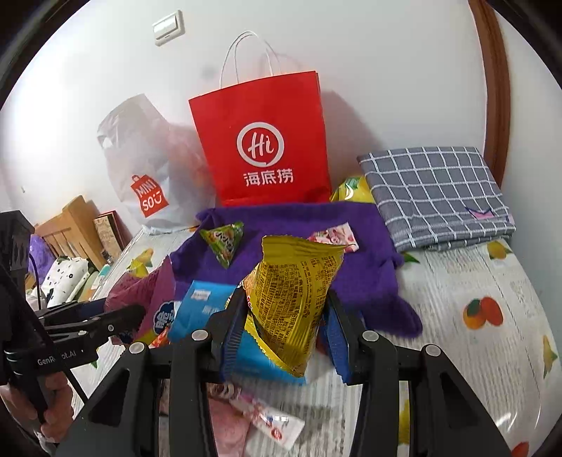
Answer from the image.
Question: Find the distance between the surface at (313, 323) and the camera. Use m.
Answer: 0.103m.

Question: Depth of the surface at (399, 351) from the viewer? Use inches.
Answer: The camera is 2.8in from the surface at (399, 351).

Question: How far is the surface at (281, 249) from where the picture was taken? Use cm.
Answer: 10.1cm from the camera.

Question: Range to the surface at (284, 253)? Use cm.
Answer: The surface at (284, 253) sits about 10.1cm away.

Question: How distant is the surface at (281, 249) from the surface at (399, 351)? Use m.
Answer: It's about 0.070m.

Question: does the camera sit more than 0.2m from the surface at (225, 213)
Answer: yep

